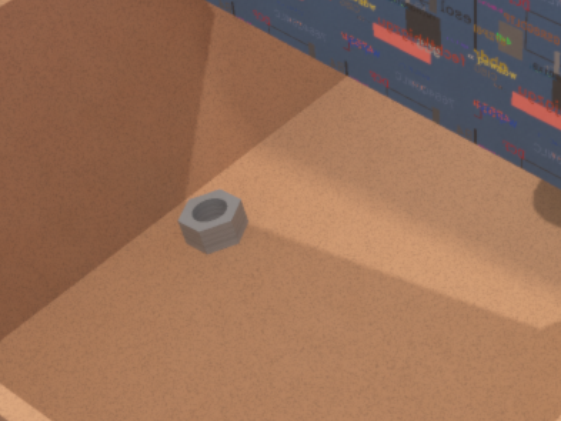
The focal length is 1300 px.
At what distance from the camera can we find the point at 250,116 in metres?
0.787

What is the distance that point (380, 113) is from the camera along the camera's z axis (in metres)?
0.794

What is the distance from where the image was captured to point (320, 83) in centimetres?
82.0

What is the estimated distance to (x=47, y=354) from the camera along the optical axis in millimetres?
695

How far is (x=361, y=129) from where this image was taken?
0.786m

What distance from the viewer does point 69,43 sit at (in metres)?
0.680

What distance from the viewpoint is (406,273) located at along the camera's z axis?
2.216 ft

